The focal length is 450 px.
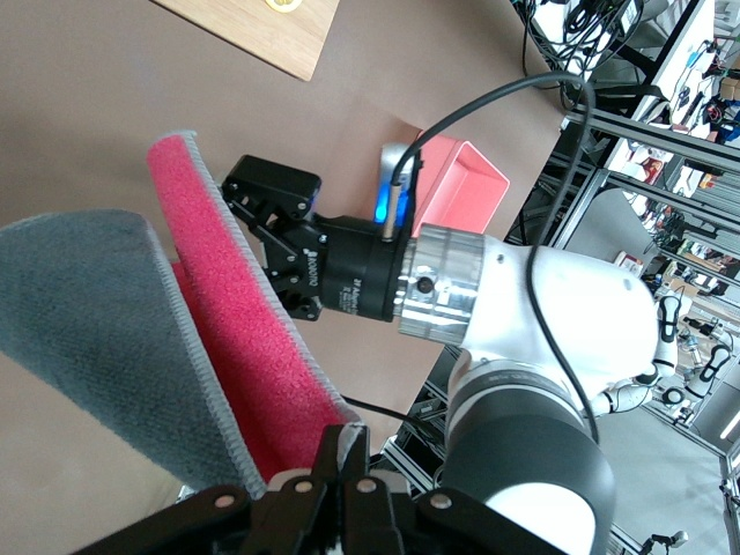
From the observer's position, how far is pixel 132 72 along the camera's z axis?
458mm

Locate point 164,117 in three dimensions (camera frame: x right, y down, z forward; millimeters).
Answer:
(-236, -186, 502)

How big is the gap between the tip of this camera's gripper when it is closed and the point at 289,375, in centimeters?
3.7

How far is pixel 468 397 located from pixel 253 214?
20.5cm

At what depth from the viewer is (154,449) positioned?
6.82 inches

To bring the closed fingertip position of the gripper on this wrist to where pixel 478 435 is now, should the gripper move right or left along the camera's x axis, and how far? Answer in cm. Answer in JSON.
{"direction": "right", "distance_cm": 7.7}

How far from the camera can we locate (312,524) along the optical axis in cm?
10.0

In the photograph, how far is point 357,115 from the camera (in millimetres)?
705

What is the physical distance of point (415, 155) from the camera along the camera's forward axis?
12.79 inches

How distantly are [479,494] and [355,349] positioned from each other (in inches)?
31.62

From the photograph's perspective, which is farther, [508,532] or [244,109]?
[244,109]

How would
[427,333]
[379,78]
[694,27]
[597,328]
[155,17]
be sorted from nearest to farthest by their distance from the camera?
1. [597,328]
2. [427,333]
3. [155,17]
4. [379,78]
5. [694,27]

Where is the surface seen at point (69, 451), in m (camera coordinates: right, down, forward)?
(-0.431, 0.240, 0.631)

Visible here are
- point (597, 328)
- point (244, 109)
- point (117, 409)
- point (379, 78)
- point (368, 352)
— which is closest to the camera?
point (117, 409)

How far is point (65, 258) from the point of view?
0.739 ft

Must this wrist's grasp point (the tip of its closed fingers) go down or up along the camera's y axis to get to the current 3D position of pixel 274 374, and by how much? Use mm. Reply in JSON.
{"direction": "up", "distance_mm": 25}

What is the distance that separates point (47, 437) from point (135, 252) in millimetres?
538

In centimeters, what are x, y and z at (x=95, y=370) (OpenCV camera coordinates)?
(-12.0, 3.8, 19.2)

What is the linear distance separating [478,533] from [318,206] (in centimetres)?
68.1

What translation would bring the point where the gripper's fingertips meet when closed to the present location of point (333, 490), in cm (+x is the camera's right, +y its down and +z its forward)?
(-0.1, -0.4, -4.0)

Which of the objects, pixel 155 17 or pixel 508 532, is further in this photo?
pixel 155 17

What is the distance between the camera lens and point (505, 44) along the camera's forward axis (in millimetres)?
885

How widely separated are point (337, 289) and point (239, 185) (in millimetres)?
107

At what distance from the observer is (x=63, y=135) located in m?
0.443

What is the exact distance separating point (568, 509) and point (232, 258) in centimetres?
23.5

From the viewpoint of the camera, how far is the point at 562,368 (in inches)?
13.12
